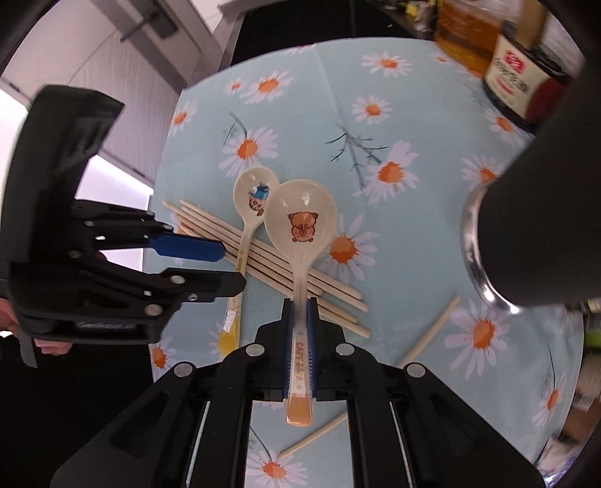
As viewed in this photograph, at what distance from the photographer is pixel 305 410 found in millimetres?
85

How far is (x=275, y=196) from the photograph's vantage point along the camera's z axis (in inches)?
4.91

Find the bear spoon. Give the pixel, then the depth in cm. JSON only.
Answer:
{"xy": [301, 229], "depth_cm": 12.6}

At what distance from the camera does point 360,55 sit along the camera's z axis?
0.211 metres

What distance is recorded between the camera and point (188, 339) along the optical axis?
180 millimetres

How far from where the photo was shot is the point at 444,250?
14.7cm

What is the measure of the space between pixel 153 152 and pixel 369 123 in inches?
52.15

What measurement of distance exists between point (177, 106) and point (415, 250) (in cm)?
36.7

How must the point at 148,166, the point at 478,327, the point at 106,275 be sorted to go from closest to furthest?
the point at 106,275, the point at 478,327, the point at 148,166

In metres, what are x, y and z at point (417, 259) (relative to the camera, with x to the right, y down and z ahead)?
(0.087, 0.008, 0.151)

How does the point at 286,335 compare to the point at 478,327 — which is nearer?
the point at 286,335

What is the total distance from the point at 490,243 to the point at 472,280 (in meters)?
0.033

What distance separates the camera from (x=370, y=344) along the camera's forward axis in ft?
0.480

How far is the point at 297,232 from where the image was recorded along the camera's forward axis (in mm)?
127

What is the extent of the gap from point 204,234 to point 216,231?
0.045 feet

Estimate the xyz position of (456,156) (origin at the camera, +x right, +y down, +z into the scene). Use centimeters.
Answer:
(14.2, -8.3, 15.9)

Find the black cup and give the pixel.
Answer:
(533, 233)

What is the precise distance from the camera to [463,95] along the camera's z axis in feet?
0.551
